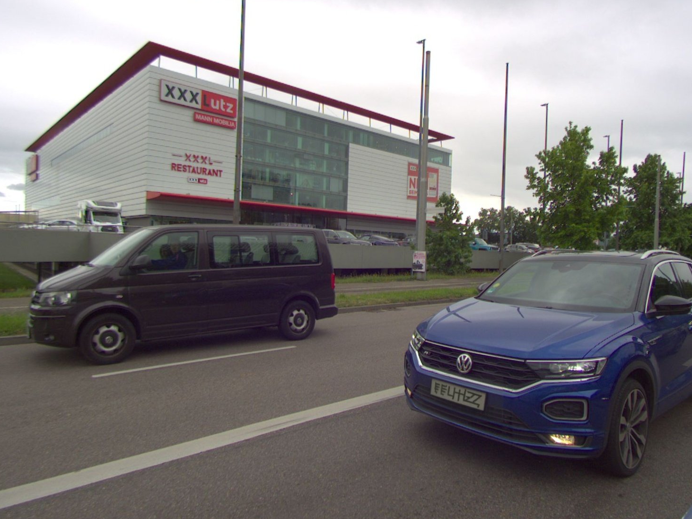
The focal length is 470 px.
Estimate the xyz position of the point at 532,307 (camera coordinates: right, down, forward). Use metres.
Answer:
(1.53, 0.37, 3.84)

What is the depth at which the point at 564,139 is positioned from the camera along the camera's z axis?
32809mm

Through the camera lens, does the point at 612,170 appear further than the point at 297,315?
Yes

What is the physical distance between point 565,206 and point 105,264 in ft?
107

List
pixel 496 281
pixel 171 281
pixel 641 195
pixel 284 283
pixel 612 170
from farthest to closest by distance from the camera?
pixel 641 195 → pixel 612 170 → pixel 284 283 → pixel 171 281 → pixel 496 281

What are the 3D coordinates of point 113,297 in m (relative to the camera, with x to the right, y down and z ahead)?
(-3.17, 0.50, 6.43)

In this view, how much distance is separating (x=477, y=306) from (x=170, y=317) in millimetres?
4649

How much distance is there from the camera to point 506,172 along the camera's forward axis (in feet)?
84.1

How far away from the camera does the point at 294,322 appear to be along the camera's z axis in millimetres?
8158

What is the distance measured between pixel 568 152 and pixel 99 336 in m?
33.3

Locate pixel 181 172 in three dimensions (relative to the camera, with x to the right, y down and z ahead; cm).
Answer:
(-2547, -1285, 7245)

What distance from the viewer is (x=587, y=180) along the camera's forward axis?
32.0 meters

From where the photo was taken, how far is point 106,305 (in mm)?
6354

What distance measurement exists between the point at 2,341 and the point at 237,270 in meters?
3.98

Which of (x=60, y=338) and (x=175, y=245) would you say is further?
(x=175, y=245)

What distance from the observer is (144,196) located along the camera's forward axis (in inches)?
2717

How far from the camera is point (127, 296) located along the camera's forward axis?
6.53 meters

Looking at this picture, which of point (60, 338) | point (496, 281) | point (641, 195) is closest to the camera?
point (496, 281)

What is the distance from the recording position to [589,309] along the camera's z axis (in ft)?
12.4

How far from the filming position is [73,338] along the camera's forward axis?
6135 mm

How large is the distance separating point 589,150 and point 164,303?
112 feet

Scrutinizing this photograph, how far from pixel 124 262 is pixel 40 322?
4.11 ft

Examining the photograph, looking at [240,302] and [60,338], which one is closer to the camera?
[60,338]
